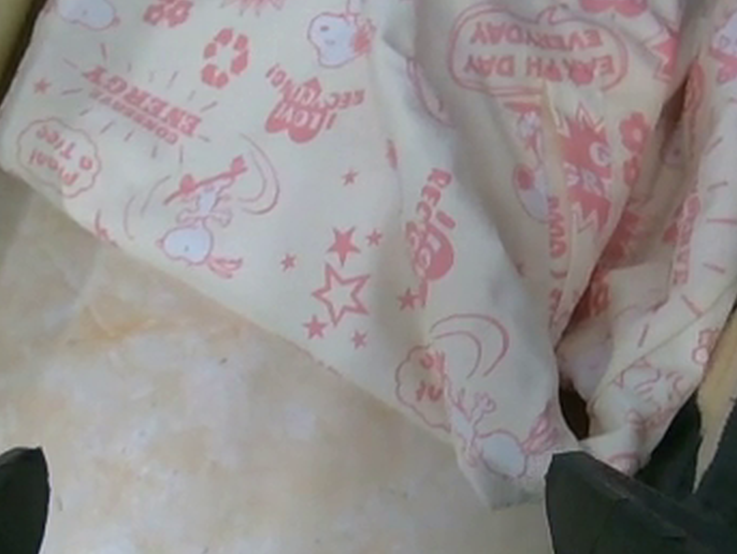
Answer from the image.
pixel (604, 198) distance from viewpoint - 33.2 cm
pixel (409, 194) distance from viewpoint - 30.6 cm
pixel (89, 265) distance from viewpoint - 43.8 cm
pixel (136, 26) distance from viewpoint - 44.2 cm
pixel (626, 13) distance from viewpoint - 35.6 cm
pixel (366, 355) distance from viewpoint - 34.7 cm
